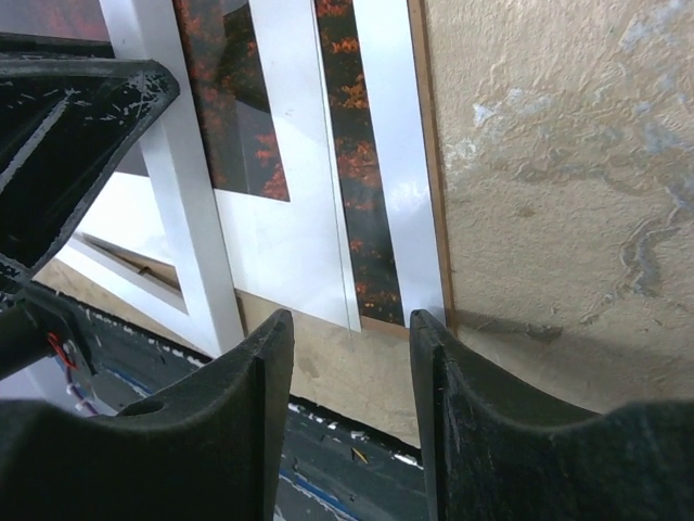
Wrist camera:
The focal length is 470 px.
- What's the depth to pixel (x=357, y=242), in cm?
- 16.2 centimetres
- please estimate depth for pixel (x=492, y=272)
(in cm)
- 13.5 centimetres
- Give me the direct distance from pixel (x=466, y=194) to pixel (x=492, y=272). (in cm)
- 2.4 centimetres
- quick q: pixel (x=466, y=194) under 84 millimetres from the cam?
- no
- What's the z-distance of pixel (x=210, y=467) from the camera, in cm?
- 6.4 centimetres
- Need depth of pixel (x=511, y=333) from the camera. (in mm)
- 140 millimetres
